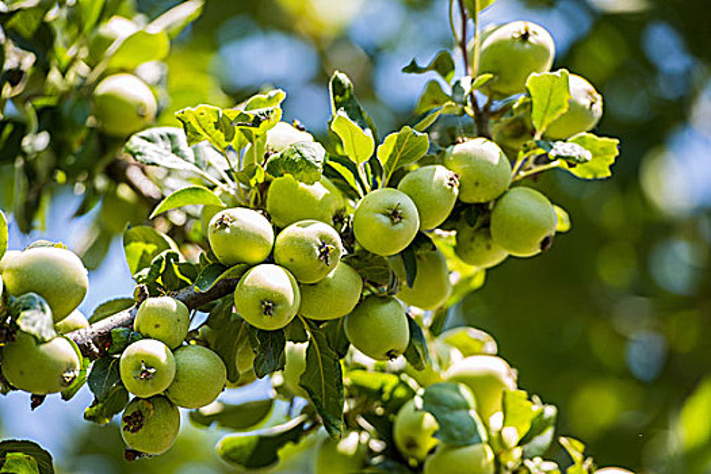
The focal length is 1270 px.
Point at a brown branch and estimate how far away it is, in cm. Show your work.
Location: (125, 318)
Endpoints: (76, 343), (236, 281)
Size in the image = √((236 − 76)² + (343 − 281)²) = 172 px
Physical size ≈ 9.1 cm
Depth = focal length × physical size / size in the image = 1270 × 9.1 / 172 = 67.2 cm
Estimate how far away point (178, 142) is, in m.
0.807
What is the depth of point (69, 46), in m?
0.958
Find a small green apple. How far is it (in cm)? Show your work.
Location: (523, 222)
Endpoints: (518, 256), (527, 187)
Size in the image = √((527 − 518)² + (256 − 187)²) = 70 px
Physical size ≈ 4.2 cm
Depth = focal length × physical size / size in the image = 1270 × 4.2 / 70 = 76.2 cm
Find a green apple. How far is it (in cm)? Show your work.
Location: (304, 201)
Endpoints: (267, 199), (344, 203)
Size in the image = √((344 − 267)² + (203 − 199)²) = 77 px
Physical size ≈ 4.4 cm
Depth = focal length × physical size / size in the image = 1270 × 4.4 / 77 = 72.6 cm
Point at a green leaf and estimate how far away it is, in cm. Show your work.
Location: (324, 381)
Endpoints: (313, 324), (333, 435)
Size in the image = √((333 − 313)² + (435 − 324)²) = 113 px
Physical size ≈ 6.6 cm
Depth = focal length × physical size / size in the image = 1270 × 6.6 / 113 = 74.2 cm
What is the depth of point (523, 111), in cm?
81.6
